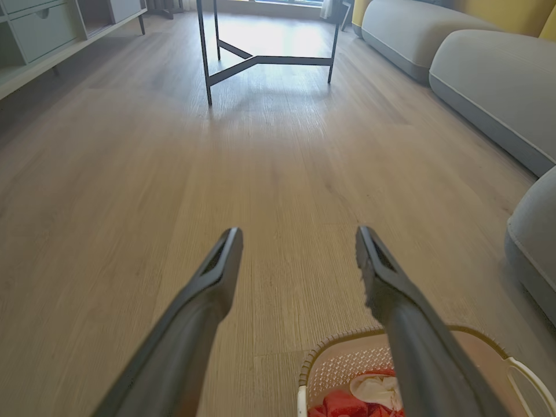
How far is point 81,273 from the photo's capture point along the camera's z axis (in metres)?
0.64

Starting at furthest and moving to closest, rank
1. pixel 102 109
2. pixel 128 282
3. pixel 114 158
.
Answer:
pixel 102 109, pixel 114 158, pixel 128 282

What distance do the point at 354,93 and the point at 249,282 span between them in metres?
1.19

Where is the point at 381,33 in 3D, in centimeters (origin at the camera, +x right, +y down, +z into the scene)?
(73.2, -125.4, 191.2)

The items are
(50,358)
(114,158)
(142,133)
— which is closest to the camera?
(50,358)

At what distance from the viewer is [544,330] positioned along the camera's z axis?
20.57 inches

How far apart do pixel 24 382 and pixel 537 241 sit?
94.1 centimetres

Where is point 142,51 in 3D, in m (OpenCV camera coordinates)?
(-0.833, -0.965, 1.790)

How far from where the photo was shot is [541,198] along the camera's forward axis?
488 millimetres

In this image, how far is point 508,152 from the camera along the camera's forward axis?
1.01 meters

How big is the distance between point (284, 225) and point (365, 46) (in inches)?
81.54

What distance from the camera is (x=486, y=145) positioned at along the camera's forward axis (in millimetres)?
1083

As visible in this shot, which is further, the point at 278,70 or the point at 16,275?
the point at 278,70

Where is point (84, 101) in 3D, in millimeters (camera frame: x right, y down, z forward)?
(-815, -455, 1254)

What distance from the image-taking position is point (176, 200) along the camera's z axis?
810 millimetres

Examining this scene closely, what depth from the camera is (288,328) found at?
0.54m

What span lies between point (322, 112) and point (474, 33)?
0.81 m

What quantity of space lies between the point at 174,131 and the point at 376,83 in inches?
44.85

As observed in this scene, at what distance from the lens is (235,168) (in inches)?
36.29

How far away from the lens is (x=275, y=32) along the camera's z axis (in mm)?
2271

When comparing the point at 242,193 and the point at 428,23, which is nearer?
the point at 242,193

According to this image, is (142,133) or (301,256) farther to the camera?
(142,133)

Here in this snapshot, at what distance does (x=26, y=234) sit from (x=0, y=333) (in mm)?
254
